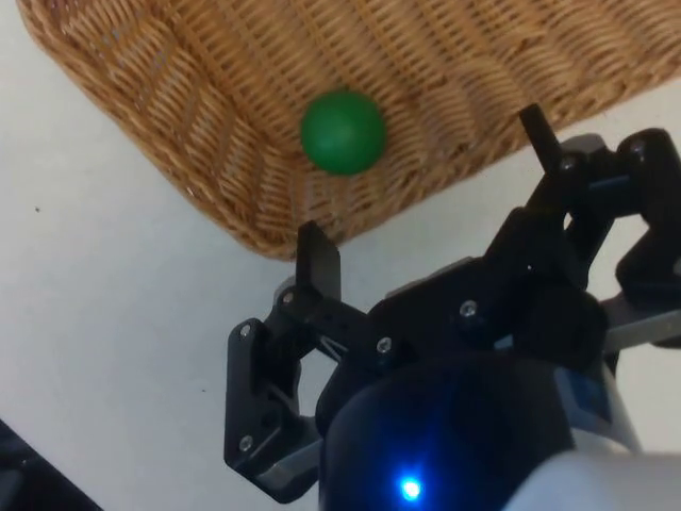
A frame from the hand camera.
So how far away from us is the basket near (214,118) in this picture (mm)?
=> about 335 millimeters
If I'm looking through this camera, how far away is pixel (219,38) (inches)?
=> about 12.8 inches
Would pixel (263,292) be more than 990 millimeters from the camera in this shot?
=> no
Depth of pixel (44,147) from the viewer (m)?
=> about 0.384 meters
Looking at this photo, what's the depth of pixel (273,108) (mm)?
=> about 343 millimeters
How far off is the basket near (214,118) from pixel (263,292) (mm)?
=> about 143 millimeters
